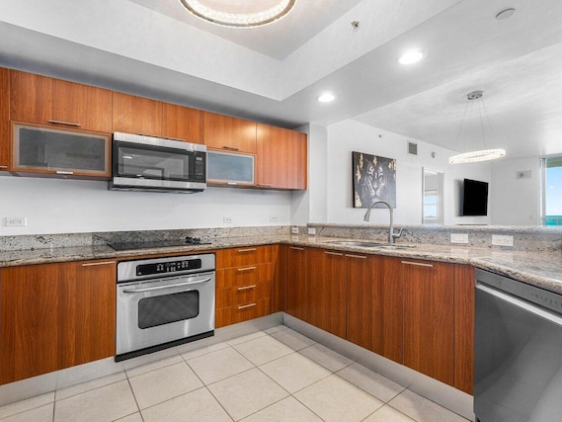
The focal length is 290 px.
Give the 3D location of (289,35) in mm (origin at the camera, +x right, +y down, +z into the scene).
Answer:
(72, -1477, 2430)

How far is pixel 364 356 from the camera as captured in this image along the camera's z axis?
2193 mm

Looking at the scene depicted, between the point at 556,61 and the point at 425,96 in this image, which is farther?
the point at 425,96

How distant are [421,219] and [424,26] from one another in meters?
4.21

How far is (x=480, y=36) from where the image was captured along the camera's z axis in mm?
1828

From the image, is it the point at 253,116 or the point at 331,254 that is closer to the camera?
the point at 331,254

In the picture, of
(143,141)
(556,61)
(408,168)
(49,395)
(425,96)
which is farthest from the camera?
(408,168)

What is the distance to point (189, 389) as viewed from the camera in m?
1.88

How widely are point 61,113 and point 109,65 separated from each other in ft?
1.64

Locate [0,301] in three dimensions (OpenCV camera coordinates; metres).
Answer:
(-1.66, 0.54, 1.66)

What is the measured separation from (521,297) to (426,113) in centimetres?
352

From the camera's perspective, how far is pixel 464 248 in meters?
2.18

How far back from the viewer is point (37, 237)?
2208 mm

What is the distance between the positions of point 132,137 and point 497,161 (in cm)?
864

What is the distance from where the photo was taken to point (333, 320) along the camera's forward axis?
241cm

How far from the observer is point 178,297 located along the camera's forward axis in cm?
232

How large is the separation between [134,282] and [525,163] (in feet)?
29.5

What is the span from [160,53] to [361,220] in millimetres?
3387

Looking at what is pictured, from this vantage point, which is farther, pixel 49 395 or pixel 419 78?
pixel 419 78

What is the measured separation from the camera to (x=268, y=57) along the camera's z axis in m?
2.77

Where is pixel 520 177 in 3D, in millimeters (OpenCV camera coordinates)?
(5964, -840, 7385)

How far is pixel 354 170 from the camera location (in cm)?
429

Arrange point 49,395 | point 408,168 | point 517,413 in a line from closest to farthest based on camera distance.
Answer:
point 517,413 < point 49,395 < point 408,168
